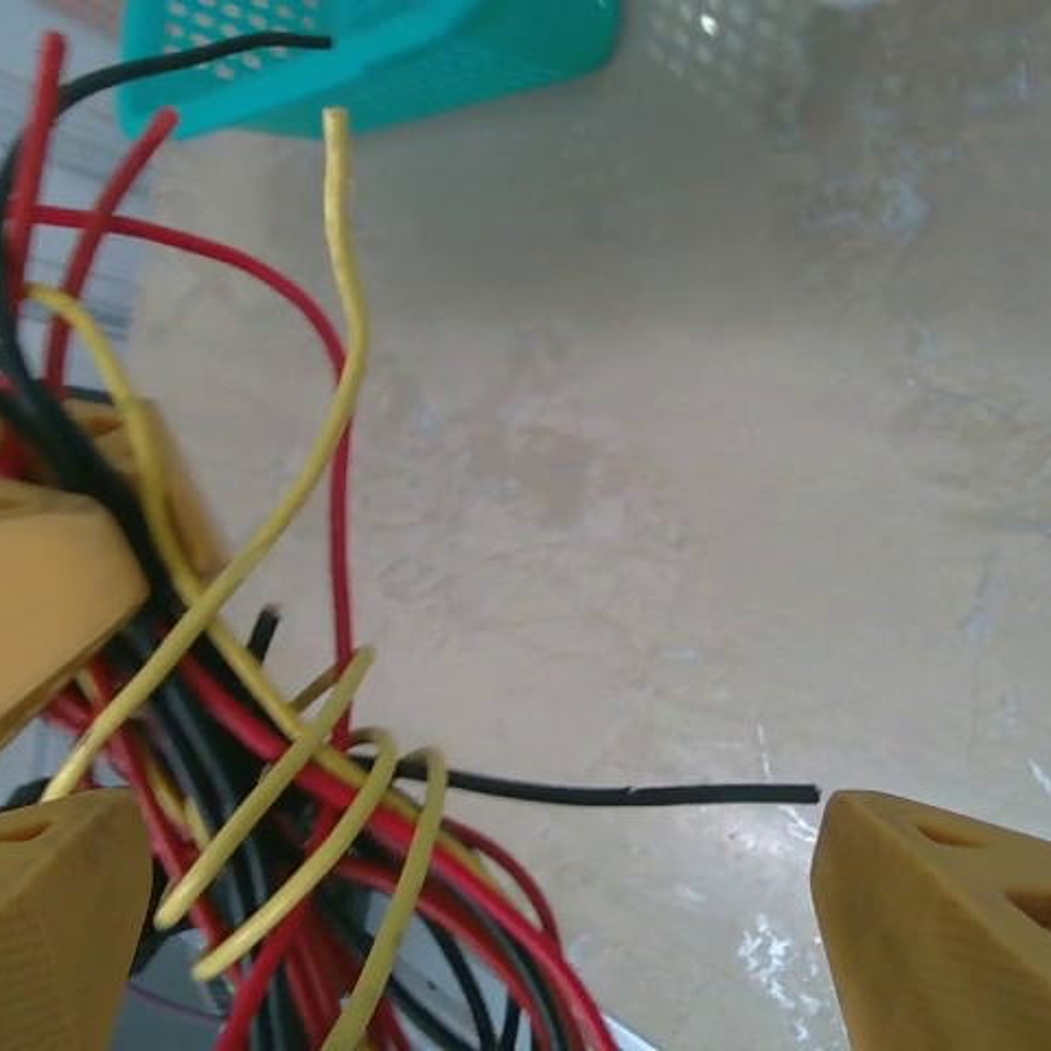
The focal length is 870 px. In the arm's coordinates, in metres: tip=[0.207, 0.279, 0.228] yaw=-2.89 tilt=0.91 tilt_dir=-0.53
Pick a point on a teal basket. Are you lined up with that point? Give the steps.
Teal basket: pixel (408, 60)
Going straight down, the gripper lands at: (983, 702)
Gap right in the image: about -0.136 m
Gap up in the image: about 0.213 m
Image right, in the arm's axes = (cos(yaw), sin(yaw)) = (cos(-2.89), sin(-2.89)) = (-0.969, -0.249)
Image up, in the arm's axes = (-sin(yaw), cos(yaw)) = (0.249, -0.969)
Move = gap right * image right + gap up * image up = -0.136 * (-0.969, -0.249) + 0.213 * (0.249, -0.969) = (0.185, -0.173) m
New position = tip + move = (0.207, 0.279) + (0.185, -0.173) = (0.392, 0.106) m
Length of the move = sqrt(0.185^2 + (-0.173)^2) = 0.253 m
Lined up (within 0.02 m)? 0.253 >= 0.02, so no
